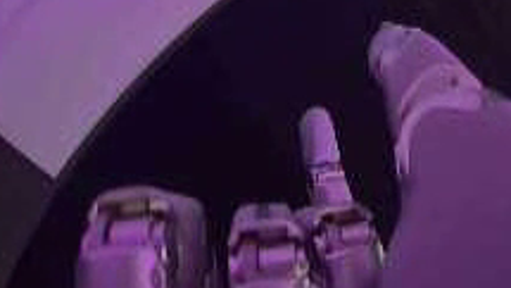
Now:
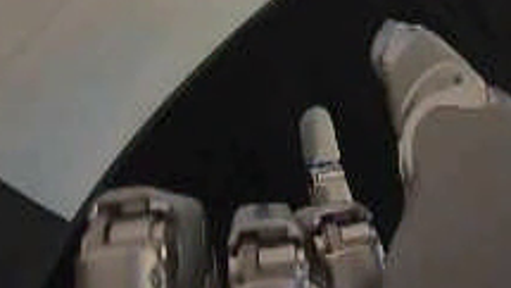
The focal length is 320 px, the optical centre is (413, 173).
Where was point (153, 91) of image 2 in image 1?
[133, 57]
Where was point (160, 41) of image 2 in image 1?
[139, 10]
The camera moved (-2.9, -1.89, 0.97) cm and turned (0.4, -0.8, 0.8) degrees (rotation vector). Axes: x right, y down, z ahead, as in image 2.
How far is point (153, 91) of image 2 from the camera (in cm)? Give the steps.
Match in image 1: (133, 57)
Lens distortion: too large to triangulate
Estimated depth ≈ 15.4 cm
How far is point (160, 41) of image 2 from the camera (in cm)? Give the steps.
Match in image 1: (139, 10)
Lens distortion: too large to triangulate
Estimated depth ≈ 13.6 cm
